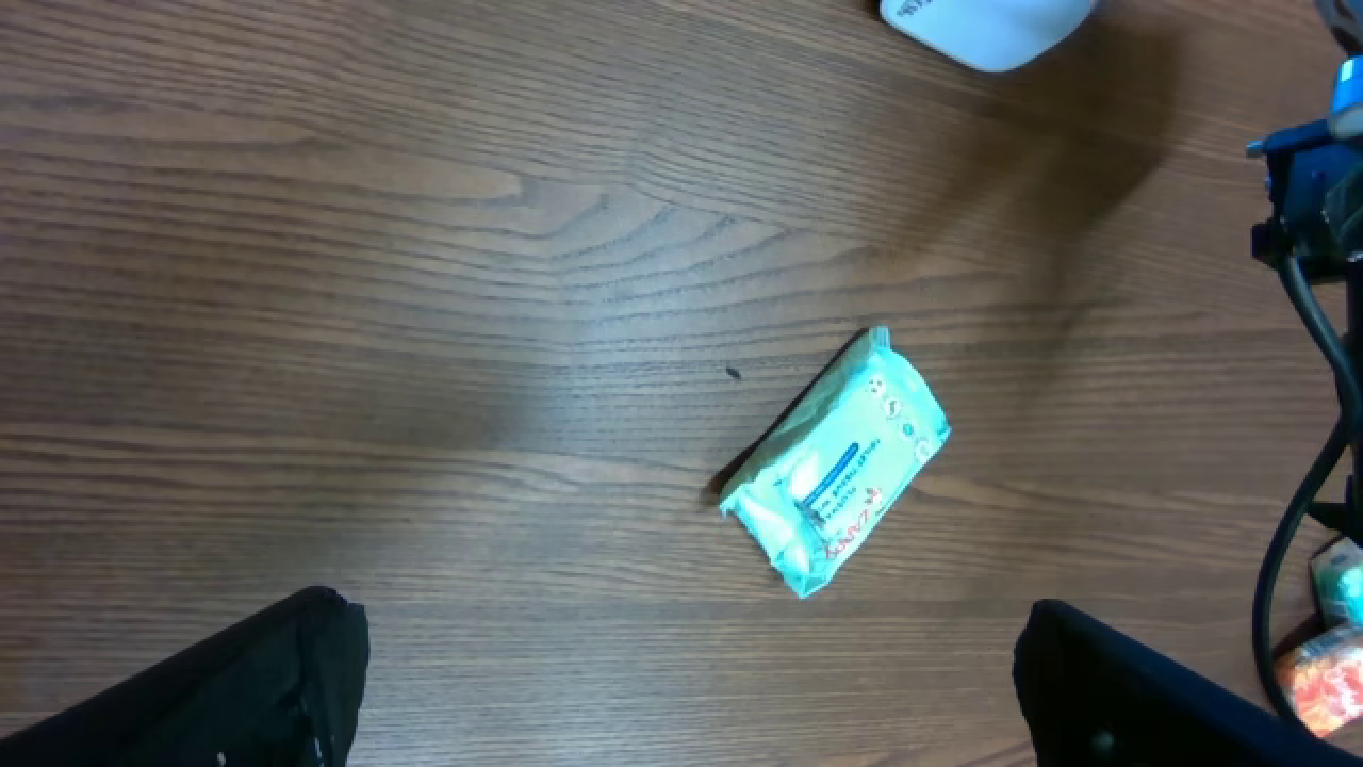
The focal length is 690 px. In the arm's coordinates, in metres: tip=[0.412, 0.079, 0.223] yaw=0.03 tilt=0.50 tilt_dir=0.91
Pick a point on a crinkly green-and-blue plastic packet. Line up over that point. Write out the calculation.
Crinkly green-and-blue plastic packet: at (816, 486)
Where the gripper would land: (514, 422)
Gap right in the picture ≈ 0.140 m
Gap up in the picture ≈ -0.034 m
Picture right, in the arm's axes = (cos(yaw), sin(yaw)) = (cos(0.03), sin(0.03)) = (1.000, 0.030)
Picture up, in the arm's axes = (-sin(yaw), cos(yaw)) = (-0.030, 1.000)
Move = gap right × picture right + gap up × picture up = 0.140 × (1.000, 0.030) + (-0.034) × (-0.030, 1.000) = (0.141, -0.030) m
New position = tip + move = (0.412, 0.079) + (0.141, -0.030) = (0.553, 0.049) m
Length of the move = √(0.141² + (-0.030)²) = 0.144 m
Lined up before the move (within 0.02 m)? 0.144 ≥ 0.02, so no
